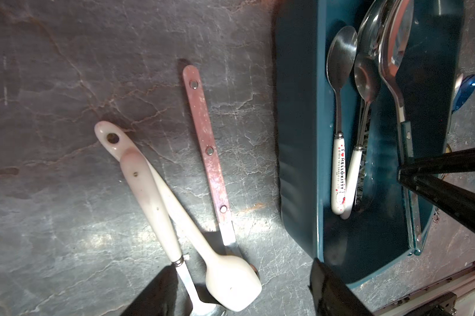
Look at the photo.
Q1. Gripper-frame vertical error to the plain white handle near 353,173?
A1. It's 2 cm down in the gripper's frame.

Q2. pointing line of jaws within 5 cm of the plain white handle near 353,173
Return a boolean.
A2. false

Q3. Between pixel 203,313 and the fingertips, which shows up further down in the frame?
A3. Pixel 203,313 is further down in the frame.

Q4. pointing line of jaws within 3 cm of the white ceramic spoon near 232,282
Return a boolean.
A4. false

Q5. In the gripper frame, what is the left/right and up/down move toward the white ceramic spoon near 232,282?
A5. Shift 1 cm left and 6 cm down.

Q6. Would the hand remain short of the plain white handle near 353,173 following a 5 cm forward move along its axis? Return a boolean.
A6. true

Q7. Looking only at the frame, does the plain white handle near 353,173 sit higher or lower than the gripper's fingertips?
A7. In the frame, the plain white handle near 353,173 appears higher than the gripper's fingertips.

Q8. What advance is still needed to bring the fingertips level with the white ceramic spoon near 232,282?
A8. Around 4 cm forward.

